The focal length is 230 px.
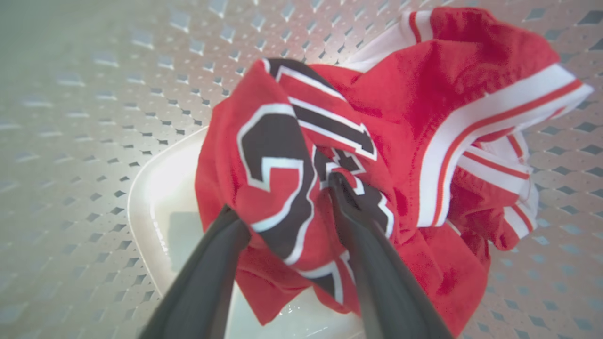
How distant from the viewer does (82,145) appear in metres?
0.091

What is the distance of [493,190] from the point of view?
0.137 meters

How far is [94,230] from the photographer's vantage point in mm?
123

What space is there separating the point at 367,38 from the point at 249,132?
0.311 feet

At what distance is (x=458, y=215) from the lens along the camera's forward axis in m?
0.152

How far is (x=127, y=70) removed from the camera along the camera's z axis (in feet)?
0.252

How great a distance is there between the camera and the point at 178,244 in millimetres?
168

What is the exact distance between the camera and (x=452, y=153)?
114 mm

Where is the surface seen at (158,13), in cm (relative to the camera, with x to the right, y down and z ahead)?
(-4.3, -4.5, 6.6)

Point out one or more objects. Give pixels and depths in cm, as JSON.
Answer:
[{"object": "jersey", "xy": [423, 94], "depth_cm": 11.4}, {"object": "basket", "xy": [94, 94], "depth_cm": 7.6}]

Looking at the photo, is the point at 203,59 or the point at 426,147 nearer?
the point at 203,59

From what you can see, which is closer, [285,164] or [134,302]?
[285,164]

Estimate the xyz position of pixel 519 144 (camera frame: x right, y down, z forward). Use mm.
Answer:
(130, -11, 133)

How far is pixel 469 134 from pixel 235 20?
115mm

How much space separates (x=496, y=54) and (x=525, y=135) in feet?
0.233

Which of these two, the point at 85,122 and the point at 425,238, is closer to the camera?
the point at 85,122

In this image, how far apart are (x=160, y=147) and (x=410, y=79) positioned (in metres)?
0.142

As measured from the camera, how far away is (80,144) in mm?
90
